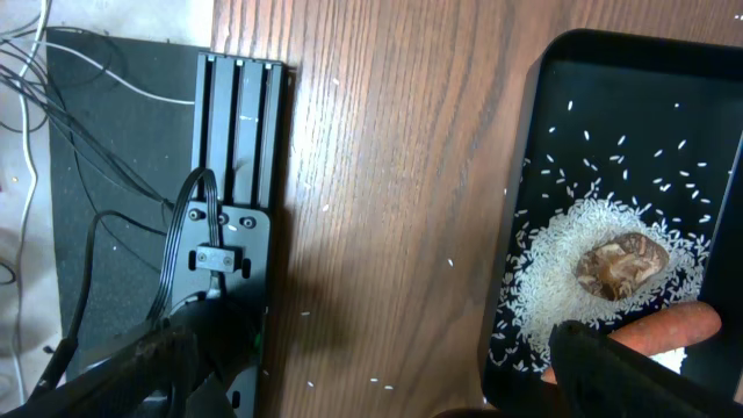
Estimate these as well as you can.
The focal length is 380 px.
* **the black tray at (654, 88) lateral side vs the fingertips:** Right
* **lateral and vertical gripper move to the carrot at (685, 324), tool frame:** 23.2 cm right and 12.6 cm down
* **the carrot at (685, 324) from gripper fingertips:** 29.9 cm
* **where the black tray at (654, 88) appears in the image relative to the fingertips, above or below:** Above
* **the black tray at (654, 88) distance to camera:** 27.1 cm
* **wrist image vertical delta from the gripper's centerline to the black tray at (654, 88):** 3.2 cm up
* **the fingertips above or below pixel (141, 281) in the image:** Below
